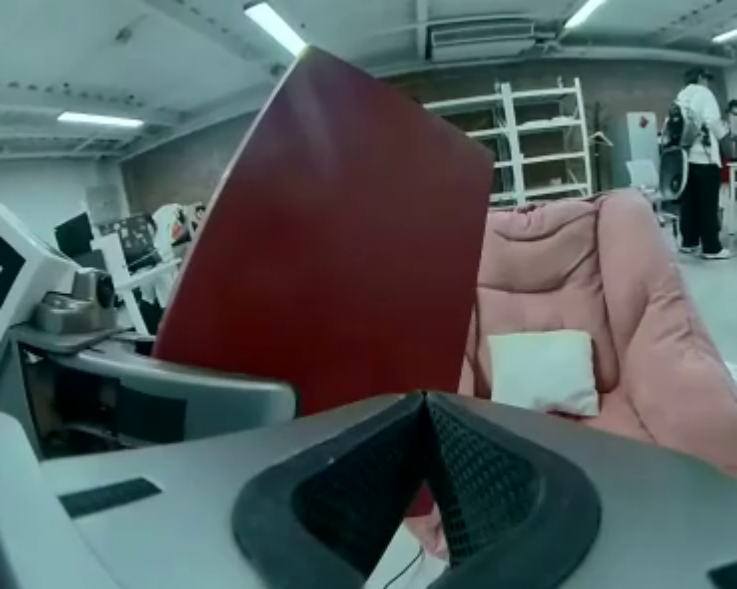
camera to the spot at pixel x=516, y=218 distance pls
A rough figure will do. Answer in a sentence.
The camera is 0.71 m from the spot at pixel x=516, y=218.
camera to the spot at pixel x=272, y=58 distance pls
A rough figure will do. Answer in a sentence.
The camera is 3.01 m from the spot at pixel x=272, y=58.
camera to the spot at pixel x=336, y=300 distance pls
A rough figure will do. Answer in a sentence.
The camera is 0.17 m from the spot at pixel x=336, y=300.
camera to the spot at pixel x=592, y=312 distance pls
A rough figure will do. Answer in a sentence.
The camera is 0.60 m from the spot at pixel x=592, y=312.
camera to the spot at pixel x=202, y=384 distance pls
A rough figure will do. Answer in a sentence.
The camera is 0.13 m from the spot at pixel x=202, y=384.
